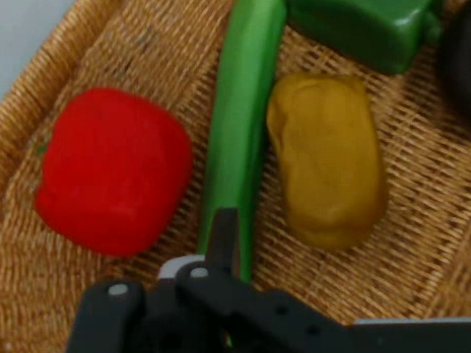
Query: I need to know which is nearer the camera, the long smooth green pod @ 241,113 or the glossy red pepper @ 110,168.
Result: It looks like the glossy red pepper is nearer.
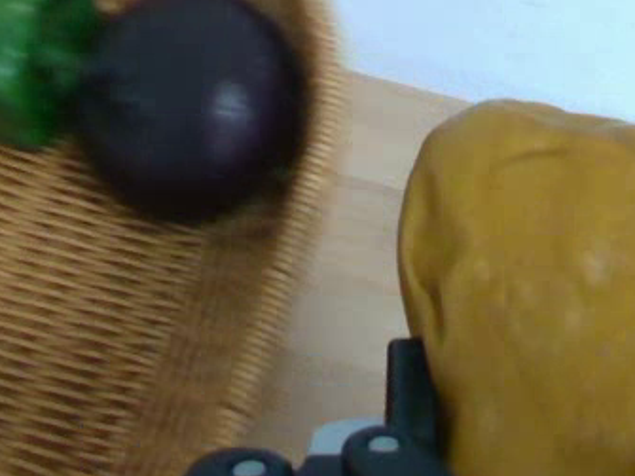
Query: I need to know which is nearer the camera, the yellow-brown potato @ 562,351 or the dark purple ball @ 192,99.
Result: It looks like the yellow-brown potato is nearer.
